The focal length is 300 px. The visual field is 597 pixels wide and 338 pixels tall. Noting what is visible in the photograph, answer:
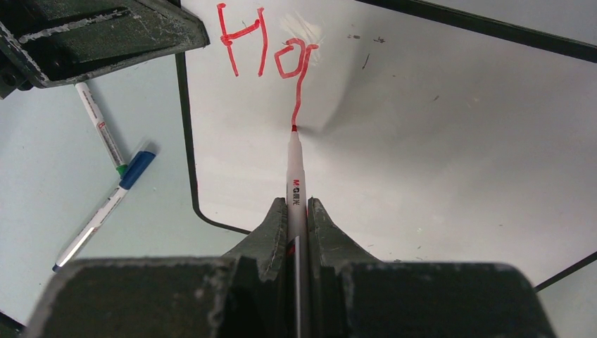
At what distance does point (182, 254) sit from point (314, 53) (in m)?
0.235

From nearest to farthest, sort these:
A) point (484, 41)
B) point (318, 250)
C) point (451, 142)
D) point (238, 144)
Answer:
1. point (318, 250)
2. point (484, 41)
3. point (451, 142)
4. point (238, 144)

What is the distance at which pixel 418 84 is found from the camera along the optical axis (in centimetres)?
15.2

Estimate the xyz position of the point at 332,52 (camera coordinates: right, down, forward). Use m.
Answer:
(0.016, -0.058, 0.149)

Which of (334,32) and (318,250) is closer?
(318,250)

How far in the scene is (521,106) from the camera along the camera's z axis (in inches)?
5.91

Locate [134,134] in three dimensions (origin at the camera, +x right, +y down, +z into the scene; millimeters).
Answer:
(-168, -36, 304)

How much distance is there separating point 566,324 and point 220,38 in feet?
1.287

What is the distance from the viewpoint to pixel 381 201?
0.696 feet

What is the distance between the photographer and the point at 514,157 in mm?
170

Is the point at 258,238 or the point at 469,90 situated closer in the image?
the point at 258,238

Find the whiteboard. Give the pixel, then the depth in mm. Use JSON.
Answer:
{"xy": [436, 127], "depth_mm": 166}

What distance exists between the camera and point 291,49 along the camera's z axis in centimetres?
15.2

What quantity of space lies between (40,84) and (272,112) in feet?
0.389

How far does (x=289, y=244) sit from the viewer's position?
91 mm

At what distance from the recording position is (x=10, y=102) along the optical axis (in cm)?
30.6

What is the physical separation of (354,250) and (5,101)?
15.61 inches

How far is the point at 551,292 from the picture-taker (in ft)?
0.962

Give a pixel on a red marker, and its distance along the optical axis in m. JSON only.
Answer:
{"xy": [296, 179], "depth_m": 0.152}
